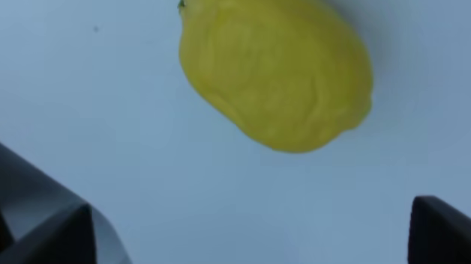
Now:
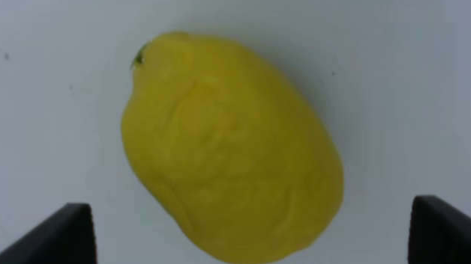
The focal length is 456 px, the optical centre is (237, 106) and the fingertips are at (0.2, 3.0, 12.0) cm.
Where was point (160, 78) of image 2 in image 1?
[196, 13]
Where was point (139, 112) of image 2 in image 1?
[186, 43]
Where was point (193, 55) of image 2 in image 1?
out of view
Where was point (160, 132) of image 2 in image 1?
[202, 54]
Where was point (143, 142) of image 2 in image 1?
[193, 65]
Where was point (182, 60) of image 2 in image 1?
out of view
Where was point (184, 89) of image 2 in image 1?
[214, 16]
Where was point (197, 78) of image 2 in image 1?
[222, 5]
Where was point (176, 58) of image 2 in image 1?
out of view
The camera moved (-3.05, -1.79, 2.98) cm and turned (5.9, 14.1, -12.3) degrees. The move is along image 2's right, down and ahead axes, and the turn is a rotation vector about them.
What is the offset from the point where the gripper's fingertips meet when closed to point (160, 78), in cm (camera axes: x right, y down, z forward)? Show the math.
Same point in image 1: (196, 13)
Lens distortion: small
With the camera's turn undone = (196, 13) rotated by (-5.9, -14.1, 12.3) degrees = (97, 39)
Shift in x = 97 - 160 = -63 px
Pixels from centre = 97 - 237 = -140 px
Depth = (focal length × move right - pixels from centre × move ahead) / shift = (456 × (-3.05) - (-140) × 2.98) / (-63) = (-1390.8 - (-417.2)) / (-63) = -973.6 / (-63) = 15.5 cm
Right of the camera = (x - centre x) × depth / focal length = (160 - 237) × 15.5 / 456 = -2.6 cm
Down from the camera = (y - centre y) × depth / focal length = (78 - 106) × 15.5 / 456 = -1.0 cm
Offset = (right, down, depth) - fingertips = (-2.6, -1.0, 15.5) - (0.2, 3.0, 12.0) = (-2.8, -4.0, 3.5) cm
Would the fingertips close on that exact spot? no
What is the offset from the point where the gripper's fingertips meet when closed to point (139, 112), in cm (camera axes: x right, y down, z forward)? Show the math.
Same point in image 1: (186, 43)
Lens distortion: small
With the camera's turn undone = (186, 43) rotated by (-5.9, -14.1, 12.3) degrees = (79, 66)
Shift in x = 79 - 139 = -60 px
Pixels from centre = 79 - 237 = -158 px
Depth = (focal length × move right - pixels from centre × move ahead) / shift = (456 × (-3.05) - (-158) × 2.98) / (-60) = (-1390.8 - (-470.84)) / (-60) = -919.96 / (-60) = 15.3 cm
Right of the camera = (x - centre x) × depth / focal length = (139 - 237) × 15.3 / 456 = -3.3 cm
Down from the camera = (y - centre y) × depth / focal length = (112 - 106) × 15.3 / 456 = 0.2 cm
Offset = (right, down, depth) - fingertips = (-3.3, 0.2, 15.3) - (0.2, 3.0, 12.0) = (-3.5, -2.8, 3.3) cm
Would the fingertips close on that exact spot? no
